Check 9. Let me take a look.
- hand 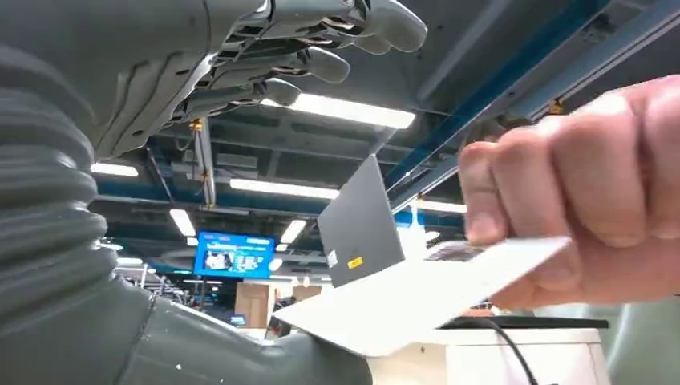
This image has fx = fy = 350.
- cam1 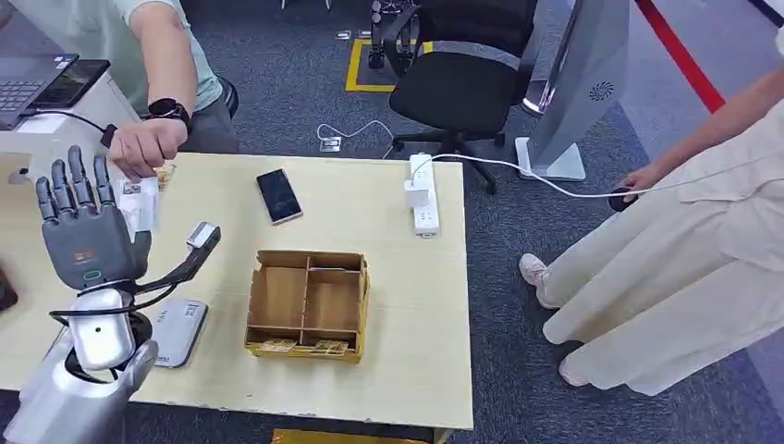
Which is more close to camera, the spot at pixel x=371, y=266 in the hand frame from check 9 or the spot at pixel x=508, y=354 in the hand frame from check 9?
Pretty sure it's the spot at pixel x=508, y=354 in the hand frame from check 9.
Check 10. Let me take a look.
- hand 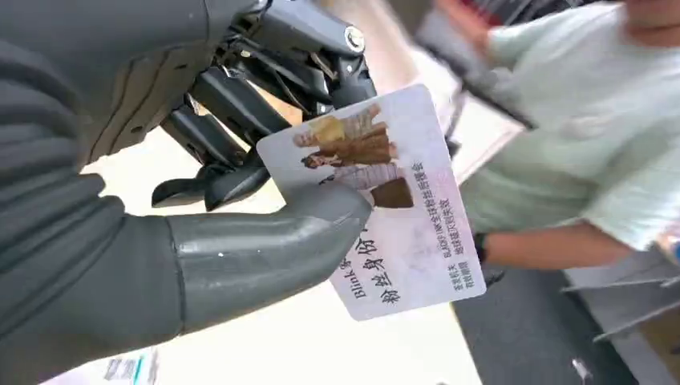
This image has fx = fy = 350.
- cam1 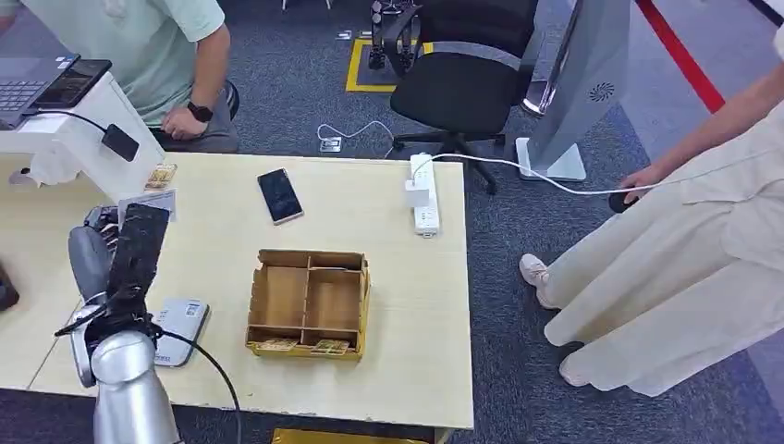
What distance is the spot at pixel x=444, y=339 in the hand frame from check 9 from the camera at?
Roughly 40 centimetres.
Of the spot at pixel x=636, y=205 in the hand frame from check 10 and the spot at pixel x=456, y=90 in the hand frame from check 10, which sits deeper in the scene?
The spot at pixel x=636, y=205 in the hand frame from check 10, I'd say.
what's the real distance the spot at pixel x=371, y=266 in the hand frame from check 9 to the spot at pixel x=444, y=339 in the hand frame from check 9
Close to 21 centimetres.
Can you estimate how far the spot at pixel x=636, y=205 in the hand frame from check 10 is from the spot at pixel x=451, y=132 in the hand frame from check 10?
Somewhere around 34 centimetres.
